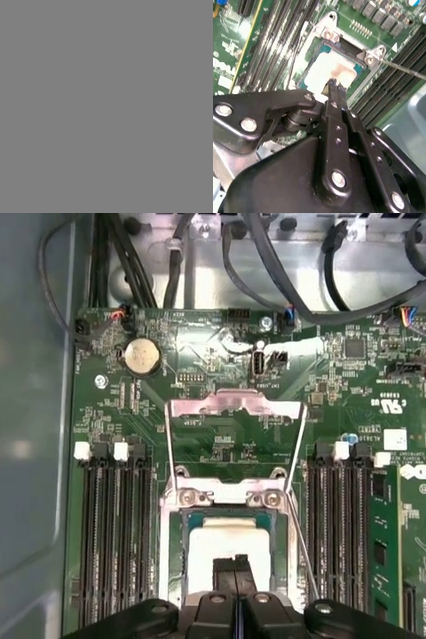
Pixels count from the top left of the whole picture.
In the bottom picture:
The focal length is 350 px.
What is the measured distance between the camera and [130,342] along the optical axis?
198 millimetres

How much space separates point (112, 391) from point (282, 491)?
11.1 cm

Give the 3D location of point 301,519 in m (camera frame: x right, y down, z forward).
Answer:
(0.049, 0.052, 0.194)

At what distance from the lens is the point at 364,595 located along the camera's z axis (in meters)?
0.189

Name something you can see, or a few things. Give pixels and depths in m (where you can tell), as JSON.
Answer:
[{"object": "cover", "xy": [236, 408]}, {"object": "board", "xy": [374, 436], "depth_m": 0.200}, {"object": "cpu", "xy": [227, 540], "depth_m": 0.186}]

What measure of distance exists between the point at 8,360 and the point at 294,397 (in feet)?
0.470

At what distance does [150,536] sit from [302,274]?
0.603 ft

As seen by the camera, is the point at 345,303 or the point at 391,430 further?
the point at 345,303

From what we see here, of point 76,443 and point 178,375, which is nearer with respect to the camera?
point 76,443

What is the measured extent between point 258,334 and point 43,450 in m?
0.132

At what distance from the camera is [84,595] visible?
0.189 meters

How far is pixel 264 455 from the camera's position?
19.9cm

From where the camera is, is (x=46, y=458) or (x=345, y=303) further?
(x=345, y=303)

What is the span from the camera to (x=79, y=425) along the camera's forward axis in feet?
0.656

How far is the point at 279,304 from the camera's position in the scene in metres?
0.222

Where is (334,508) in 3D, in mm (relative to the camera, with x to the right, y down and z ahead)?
(67, 45, 193)

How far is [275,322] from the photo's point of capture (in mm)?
206

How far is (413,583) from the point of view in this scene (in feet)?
0.633
